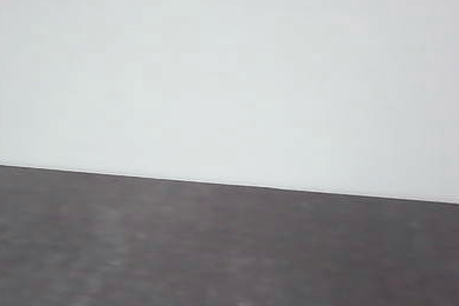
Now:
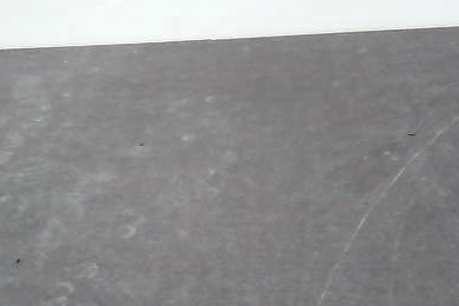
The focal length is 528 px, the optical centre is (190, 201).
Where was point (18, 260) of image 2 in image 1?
out of view
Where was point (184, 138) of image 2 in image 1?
out of view
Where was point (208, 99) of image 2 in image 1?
[266, 262]
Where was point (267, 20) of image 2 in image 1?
[328, 179]
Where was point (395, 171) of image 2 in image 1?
out of view
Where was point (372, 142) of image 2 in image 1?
out of view
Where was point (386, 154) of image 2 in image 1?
out of view
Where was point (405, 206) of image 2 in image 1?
out of view
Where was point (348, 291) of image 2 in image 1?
out of view
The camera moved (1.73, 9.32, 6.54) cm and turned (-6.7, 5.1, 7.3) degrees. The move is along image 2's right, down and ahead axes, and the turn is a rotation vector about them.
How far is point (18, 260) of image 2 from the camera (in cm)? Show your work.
Match in image 1: out of view, so can't triangulate
Estimated depth ≈ 33.7 cm
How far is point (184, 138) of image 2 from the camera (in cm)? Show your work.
Match in image 1: out of view, so can't triangulate
Estimated depth ≈ 46.6 cm
